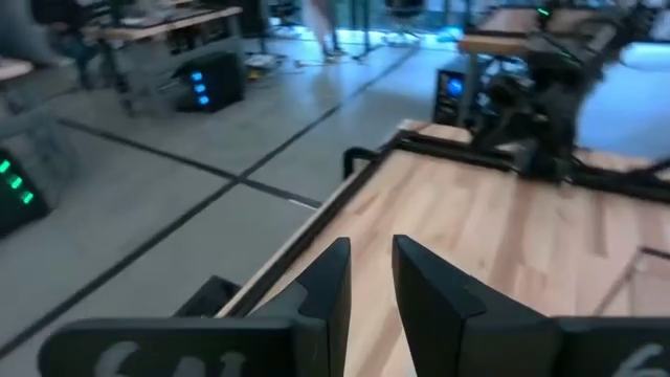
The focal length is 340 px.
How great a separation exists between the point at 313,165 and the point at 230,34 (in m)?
2.00

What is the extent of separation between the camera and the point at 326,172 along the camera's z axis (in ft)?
8.00

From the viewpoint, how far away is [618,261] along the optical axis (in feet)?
1.92

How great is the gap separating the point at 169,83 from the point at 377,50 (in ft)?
9.51

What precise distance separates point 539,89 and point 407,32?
500.5 cm

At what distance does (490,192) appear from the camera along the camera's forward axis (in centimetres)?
76.3

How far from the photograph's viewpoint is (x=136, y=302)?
5.286ft

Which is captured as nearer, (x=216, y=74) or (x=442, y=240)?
(x=442, y=240)

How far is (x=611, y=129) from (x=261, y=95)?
325.8 centimetres

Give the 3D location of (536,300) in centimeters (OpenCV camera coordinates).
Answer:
(31.4, 17.1, 53.4)

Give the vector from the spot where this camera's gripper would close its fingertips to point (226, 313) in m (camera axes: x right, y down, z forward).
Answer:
(-0.187, 0.174, 0.426)

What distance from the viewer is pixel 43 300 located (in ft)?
5.45

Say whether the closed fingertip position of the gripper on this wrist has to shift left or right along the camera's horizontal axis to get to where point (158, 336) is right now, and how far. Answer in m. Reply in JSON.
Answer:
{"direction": "left", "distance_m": 0.029}

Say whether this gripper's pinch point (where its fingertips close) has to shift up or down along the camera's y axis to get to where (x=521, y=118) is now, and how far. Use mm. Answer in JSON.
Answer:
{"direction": "up", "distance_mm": 140}

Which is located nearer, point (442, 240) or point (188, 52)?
point (442, 240)

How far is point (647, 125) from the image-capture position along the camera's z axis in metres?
2.65

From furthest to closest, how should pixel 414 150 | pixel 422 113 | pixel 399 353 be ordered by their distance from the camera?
pixel 422 113 → pixel 414 150 → pixel 399 353

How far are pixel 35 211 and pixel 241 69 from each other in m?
2.15

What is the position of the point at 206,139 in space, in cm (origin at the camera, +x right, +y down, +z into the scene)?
(-116.0, -46.0, 298.0)

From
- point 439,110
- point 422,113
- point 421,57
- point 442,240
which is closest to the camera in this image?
point 442,240

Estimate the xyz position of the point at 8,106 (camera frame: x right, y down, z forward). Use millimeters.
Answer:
(-2188, -569, 2233)

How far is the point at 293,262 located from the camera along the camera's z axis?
2.078ft

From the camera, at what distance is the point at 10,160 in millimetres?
2052

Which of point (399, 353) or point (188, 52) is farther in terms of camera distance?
point (188, 52)

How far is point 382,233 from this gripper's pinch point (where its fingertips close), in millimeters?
581

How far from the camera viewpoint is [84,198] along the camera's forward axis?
7.736ft

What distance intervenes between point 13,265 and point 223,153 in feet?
4.71
